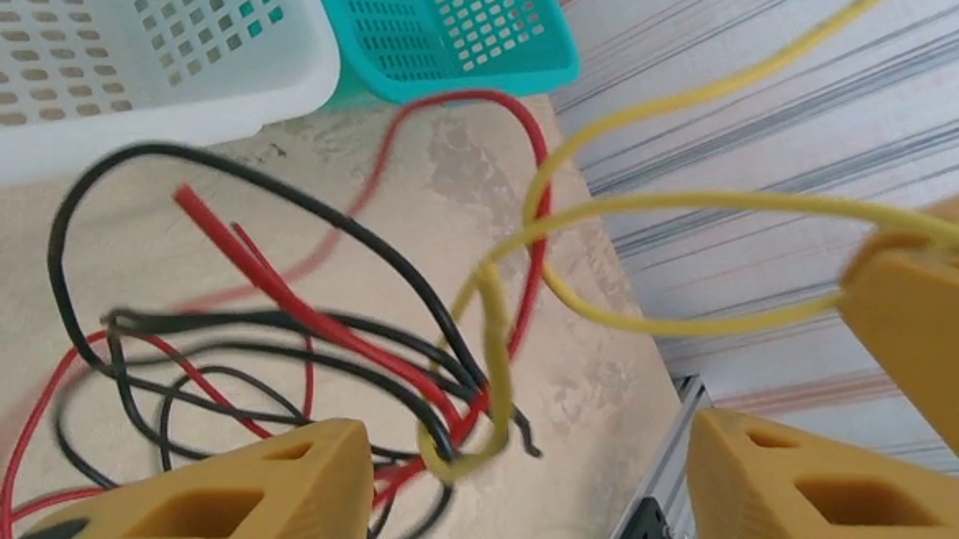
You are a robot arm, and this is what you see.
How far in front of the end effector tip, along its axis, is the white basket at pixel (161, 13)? 25.9 centimetres.
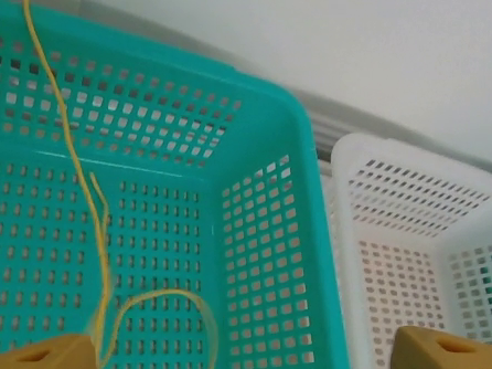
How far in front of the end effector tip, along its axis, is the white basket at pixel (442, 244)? 33.7 centimetres.
